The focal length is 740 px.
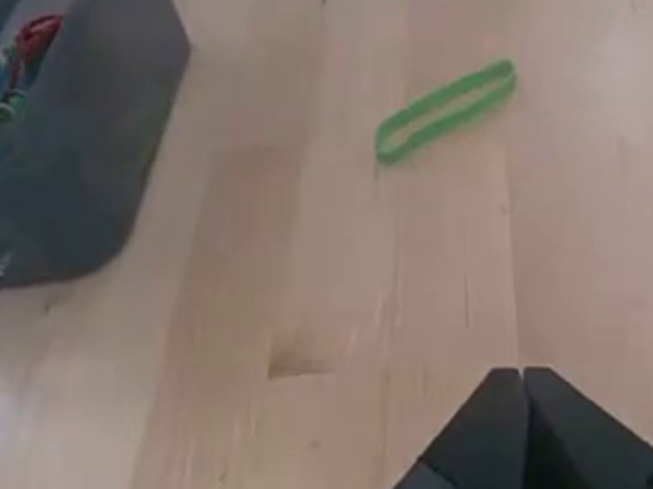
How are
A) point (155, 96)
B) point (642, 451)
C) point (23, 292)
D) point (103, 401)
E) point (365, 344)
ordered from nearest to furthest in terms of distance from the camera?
point (642, 451) → point (365, 344) → point (103, 401) → point (23, 292) → point (155, 96)

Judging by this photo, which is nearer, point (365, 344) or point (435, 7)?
point (365, 344)

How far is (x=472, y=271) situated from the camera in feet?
0.913

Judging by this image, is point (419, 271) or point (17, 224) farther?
point (17, 224)

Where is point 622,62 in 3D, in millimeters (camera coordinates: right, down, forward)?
(135, -83, 326)

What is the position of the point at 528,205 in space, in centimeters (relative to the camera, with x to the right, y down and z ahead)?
(8.1, -1.6, 29.0)

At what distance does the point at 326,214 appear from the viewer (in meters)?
0.324

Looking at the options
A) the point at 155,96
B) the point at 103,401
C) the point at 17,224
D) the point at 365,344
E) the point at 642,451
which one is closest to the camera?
the point at 642,451

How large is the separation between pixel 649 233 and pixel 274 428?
15.5 cm

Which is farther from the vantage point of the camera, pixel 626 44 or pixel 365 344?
pixel 626 44

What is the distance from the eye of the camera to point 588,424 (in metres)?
0.083

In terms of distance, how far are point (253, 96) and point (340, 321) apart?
160 mm

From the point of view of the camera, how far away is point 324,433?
25.5cm

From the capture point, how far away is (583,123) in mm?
310

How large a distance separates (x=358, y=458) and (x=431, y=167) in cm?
13.5

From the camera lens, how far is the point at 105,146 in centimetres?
34.6

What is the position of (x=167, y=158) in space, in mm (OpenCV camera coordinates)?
(-76, -42, 387)

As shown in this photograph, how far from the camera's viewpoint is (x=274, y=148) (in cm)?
36.4

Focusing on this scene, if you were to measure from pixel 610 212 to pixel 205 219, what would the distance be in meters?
0.178

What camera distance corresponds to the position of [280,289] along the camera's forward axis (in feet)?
1.001

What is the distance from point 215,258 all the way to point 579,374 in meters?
0.165

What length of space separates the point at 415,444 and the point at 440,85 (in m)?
0.185

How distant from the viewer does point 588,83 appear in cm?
32.5
